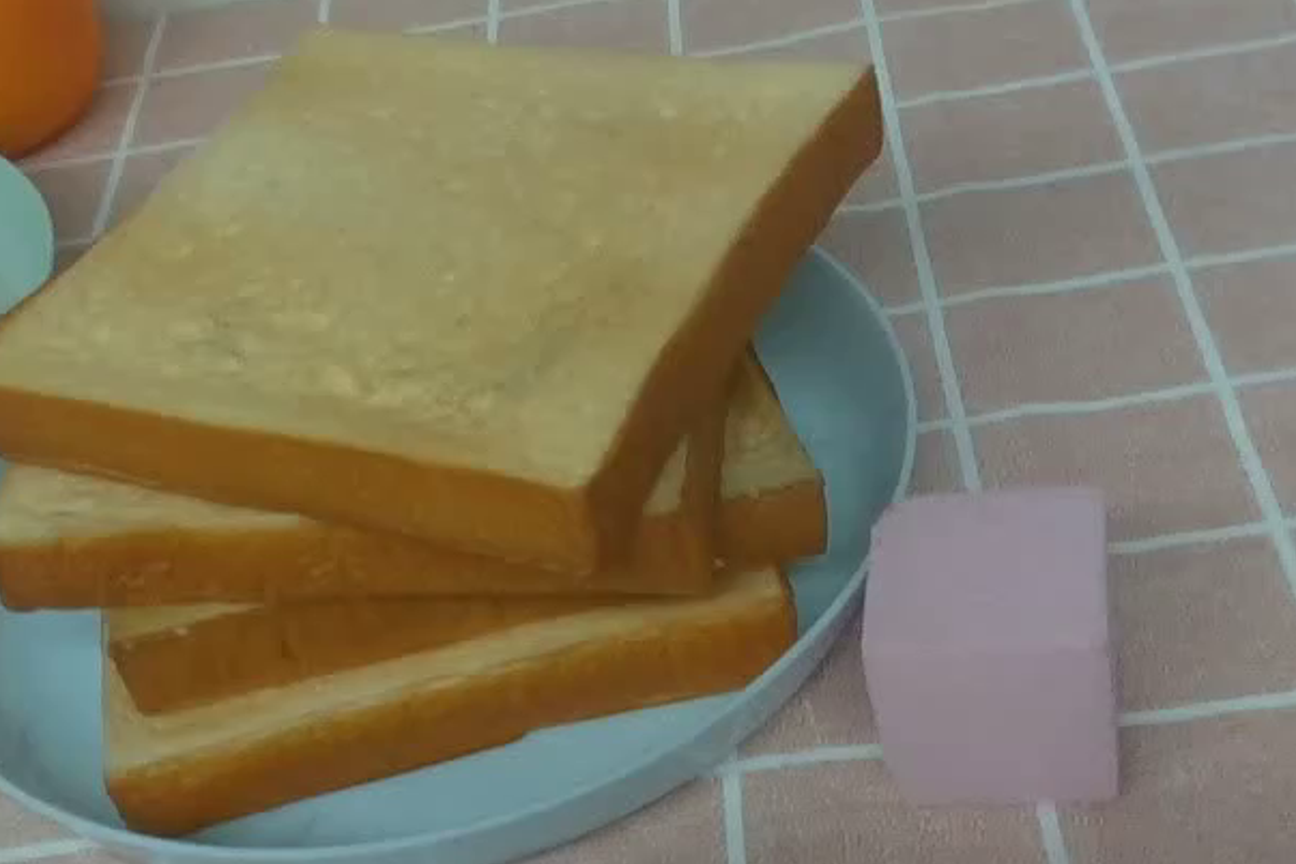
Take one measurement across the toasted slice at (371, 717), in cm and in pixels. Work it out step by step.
Physical size: about 12.6 cm
Edges: (107, 759), (778, 653)
Size in pixels = sqrt((778 - 107)^2 + (759 - 653)^2) = 679 px
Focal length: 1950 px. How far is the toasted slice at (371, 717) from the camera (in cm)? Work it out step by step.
Depth = focal length * physical size / size in pixels = 1950 * 12.6 / 679 = 36.2 cm
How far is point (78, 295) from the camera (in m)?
0.36
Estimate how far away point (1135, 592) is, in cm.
37.2
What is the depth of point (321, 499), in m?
0.33
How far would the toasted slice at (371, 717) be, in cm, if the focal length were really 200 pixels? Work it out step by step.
Depth = focal length * physical size / size in pixels = 200 * 12.6 / 679 = 3.7 cm
